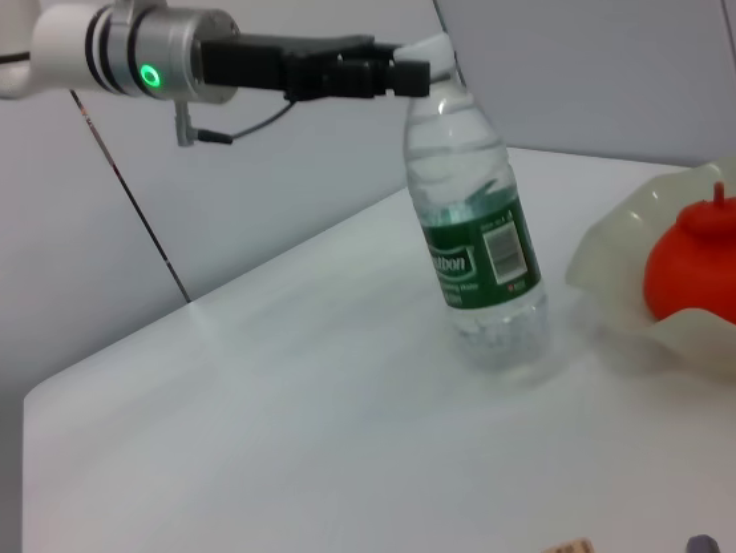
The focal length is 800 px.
From where the camera stands, is point 700,447 or the bottle located at 477,231 closer?
point 700,447
please estimate depth for point 97,521
about 54.8 cm
is point 323,380 behind point 364,161 depth-wise
no
Tell me the distance from the viewpoint to point 120,523.
about 53.5 cm
Estimate the camera's range to point 536,43.
about 80.4 cm
Find the distance between point 647,447 and the camera.
about 40.1 cm
How far is the bottle located at 477,231 to point 97,521?
about 32.5 cm
Not the pixel distance, the real one: how far is point 323,380 from point 647,447?
about 26.7 cm
